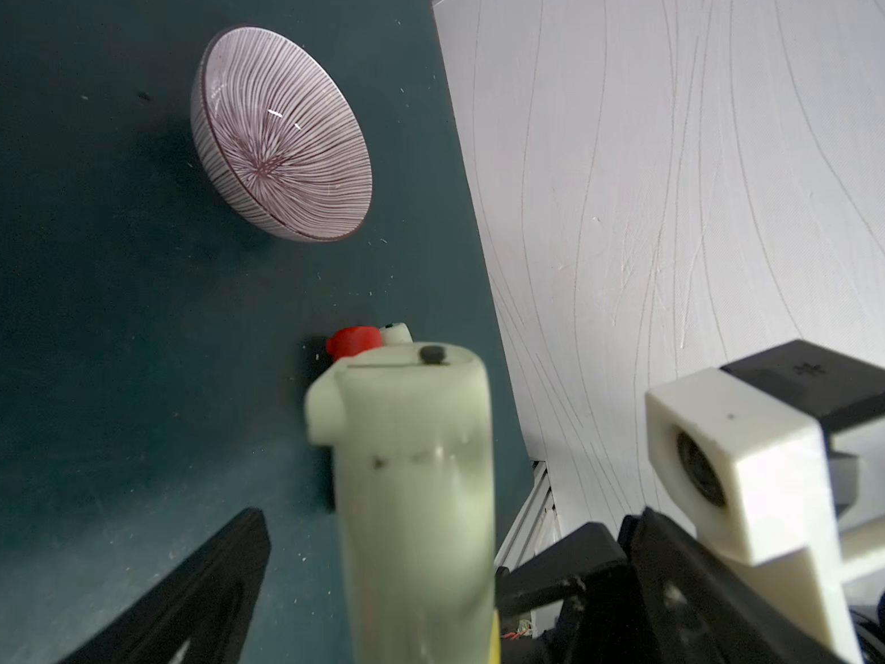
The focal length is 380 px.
The left/right displacement of the striped bowl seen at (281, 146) relative to the tool tip is 4.5 inches to the left.
In tool coordinates, the vertical delta from the gripper's pointing axis to the striped bowl is 2.6 inches up.
The approach depth from the fingertips to the striped bowl is about 8.4 inches.
